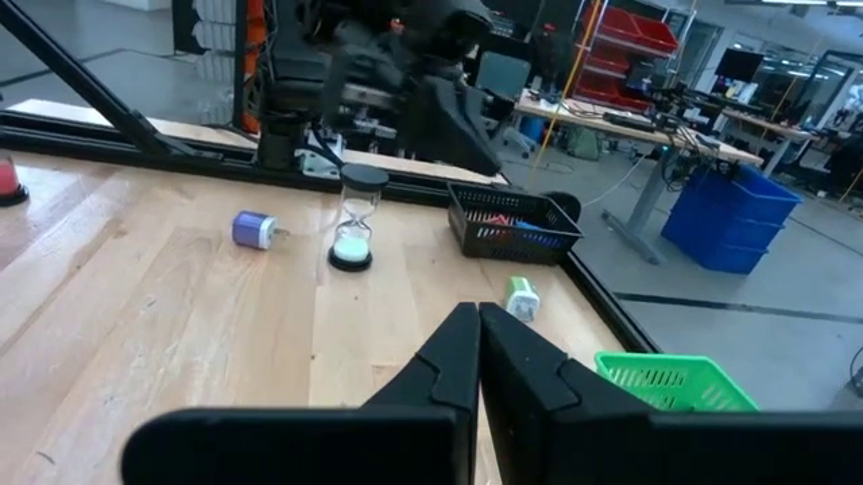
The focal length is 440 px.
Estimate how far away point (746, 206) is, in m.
2.600
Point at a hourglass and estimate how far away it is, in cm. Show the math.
Position in the image: (364, 179)
Endpoints: (351, 271), (365, 166)
Size in the image = √((365 - 351)² + (271 - 166)²) = 106 px
Real size ≈ 10.6 cm
Distance from the camera = focal length · real size / size in the image = 440 · 10.6 / 106 = 44.0 cm
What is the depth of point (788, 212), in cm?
267.7
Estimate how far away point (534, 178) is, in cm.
357.8
